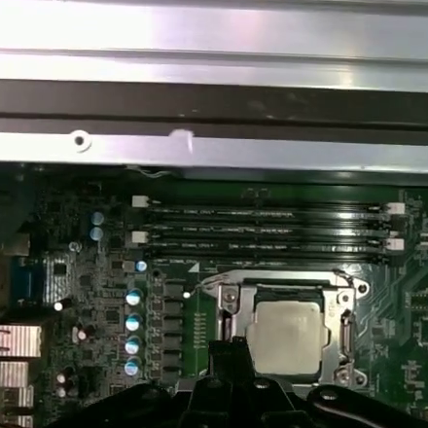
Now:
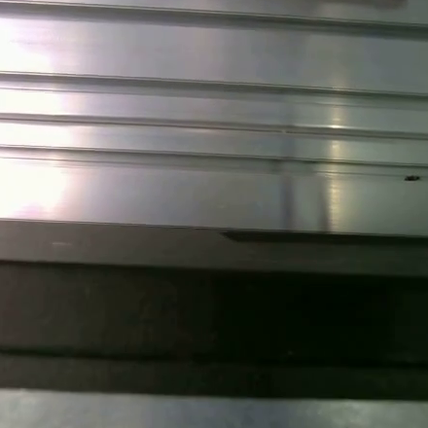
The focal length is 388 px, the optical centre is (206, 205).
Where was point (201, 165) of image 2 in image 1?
hidden
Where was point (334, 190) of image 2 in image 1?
hidden
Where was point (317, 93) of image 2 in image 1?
[365, 63]
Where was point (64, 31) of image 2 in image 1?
[161, 15]
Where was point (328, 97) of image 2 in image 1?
[374, 66]
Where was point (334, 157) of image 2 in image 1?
hidden
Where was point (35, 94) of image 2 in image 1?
[138, 67]
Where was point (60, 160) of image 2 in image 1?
hidden
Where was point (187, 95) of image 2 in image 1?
[260, 66]
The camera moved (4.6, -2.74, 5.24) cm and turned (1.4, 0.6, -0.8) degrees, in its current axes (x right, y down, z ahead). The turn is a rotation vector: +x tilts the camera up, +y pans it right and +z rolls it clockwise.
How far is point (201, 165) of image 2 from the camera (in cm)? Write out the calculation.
In image 1: hidden, so can't triangulate
Estimated depth: about 21.8 cm
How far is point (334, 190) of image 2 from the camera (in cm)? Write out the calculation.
In image 1: hidden, so can't triangulate
Estimated depth: about 22.1 cm
